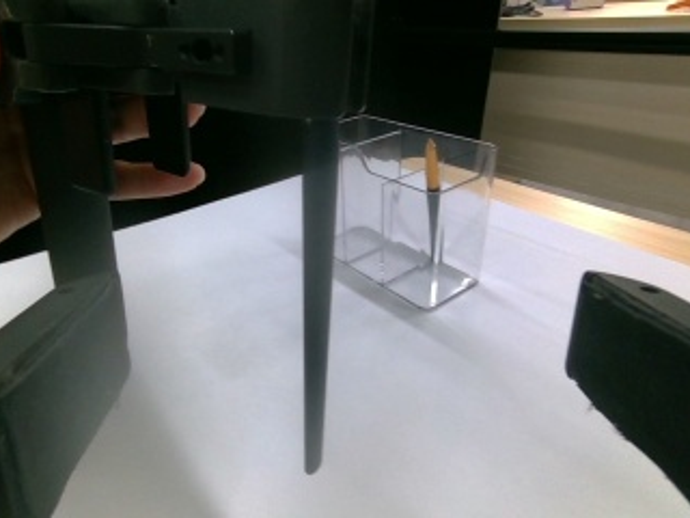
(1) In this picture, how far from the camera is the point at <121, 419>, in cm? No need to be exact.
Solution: Estimated at 24 cm.
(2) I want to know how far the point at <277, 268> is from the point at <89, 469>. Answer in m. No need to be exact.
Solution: It's about 0.19 m.
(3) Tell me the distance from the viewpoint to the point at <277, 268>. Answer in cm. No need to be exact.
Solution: Estimated at 37 cm.
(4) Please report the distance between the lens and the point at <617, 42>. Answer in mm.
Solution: 1136 mm, roughly.
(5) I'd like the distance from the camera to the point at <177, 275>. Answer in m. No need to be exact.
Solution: The camera is 0.37 m from the point at <177, 275>.
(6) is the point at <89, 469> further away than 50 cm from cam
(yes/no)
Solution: No
